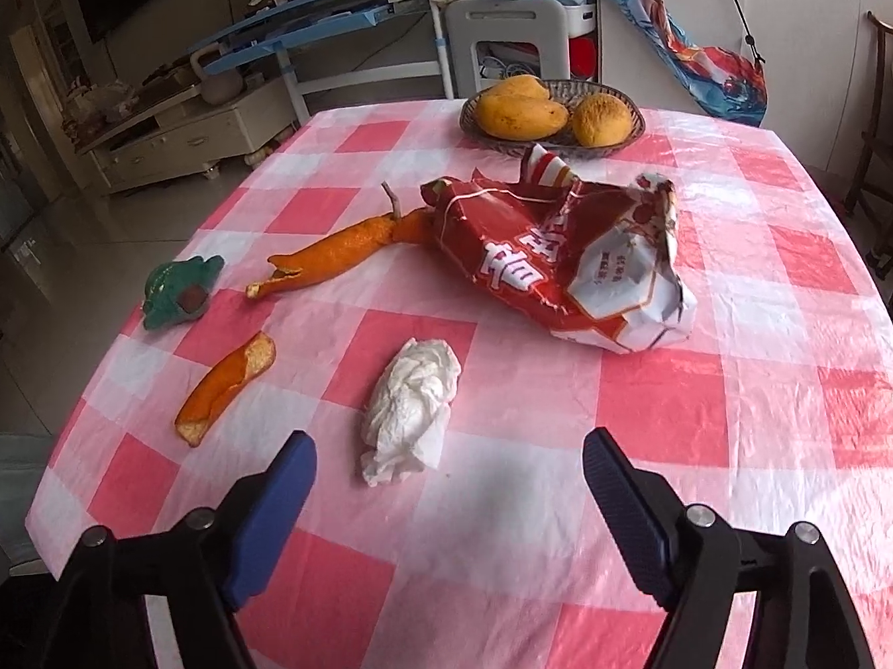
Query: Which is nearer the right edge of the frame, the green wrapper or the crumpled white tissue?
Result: The crumpled white tissue.
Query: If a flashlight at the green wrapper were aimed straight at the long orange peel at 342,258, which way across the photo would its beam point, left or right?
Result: Right.
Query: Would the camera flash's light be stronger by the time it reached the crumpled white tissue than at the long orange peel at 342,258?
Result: Yes.
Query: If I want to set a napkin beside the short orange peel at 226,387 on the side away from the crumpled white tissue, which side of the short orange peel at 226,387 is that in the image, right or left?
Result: Left.
